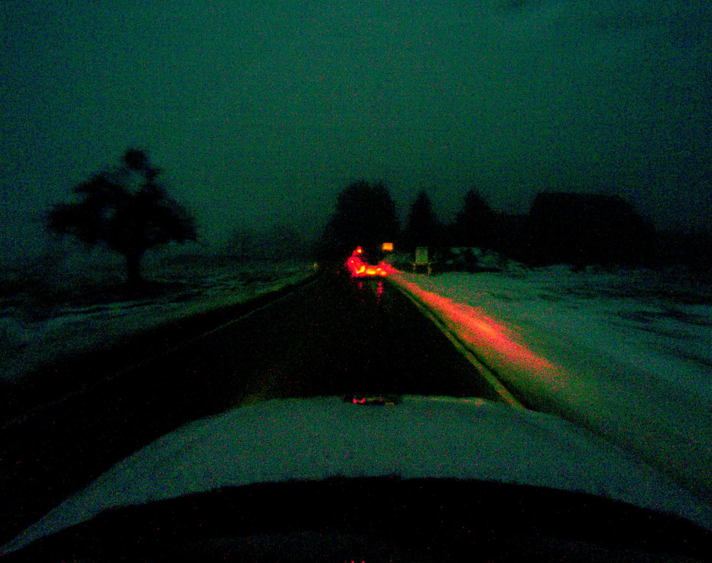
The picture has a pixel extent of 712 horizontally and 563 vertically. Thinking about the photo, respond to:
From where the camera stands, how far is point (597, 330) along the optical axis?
23.6 feet

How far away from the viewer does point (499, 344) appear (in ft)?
19.7

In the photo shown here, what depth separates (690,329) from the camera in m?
7.12

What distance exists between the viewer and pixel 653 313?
8.77m

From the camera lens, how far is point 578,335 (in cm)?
676

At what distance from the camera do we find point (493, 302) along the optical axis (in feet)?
39.3

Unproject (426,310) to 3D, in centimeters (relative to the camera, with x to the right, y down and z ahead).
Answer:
(201, 79, 1031)

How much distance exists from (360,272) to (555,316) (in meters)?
15.9

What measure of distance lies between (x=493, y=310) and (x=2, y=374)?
9.11 m

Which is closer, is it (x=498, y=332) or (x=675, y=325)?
(x=498, y=332)

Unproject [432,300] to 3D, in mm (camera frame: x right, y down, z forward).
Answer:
(2645, 614, 12480)

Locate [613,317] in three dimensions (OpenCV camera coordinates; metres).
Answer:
(6.16, 0.83, 8.55)

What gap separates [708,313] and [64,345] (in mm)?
13615

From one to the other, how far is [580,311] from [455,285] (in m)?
9.81

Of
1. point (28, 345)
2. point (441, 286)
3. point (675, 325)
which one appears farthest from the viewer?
point (441, 286)

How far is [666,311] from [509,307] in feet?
12.3

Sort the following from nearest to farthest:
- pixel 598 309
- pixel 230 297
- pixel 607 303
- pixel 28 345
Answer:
pixel 28 345 → pixel 598 309 → pixel 607 303 → pixel 230 297

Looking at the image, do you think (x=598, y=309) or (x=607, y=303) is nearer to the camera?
(x=598, y=309)

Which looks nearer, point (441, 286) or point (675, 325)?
point (675, 325)

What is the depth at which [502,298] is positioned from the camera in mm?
13157

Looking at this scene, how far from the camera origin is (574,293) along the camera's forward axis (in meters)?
14.3

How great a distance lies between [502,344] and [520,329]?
91cm

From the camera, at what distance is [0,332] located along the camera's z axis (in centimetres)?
869
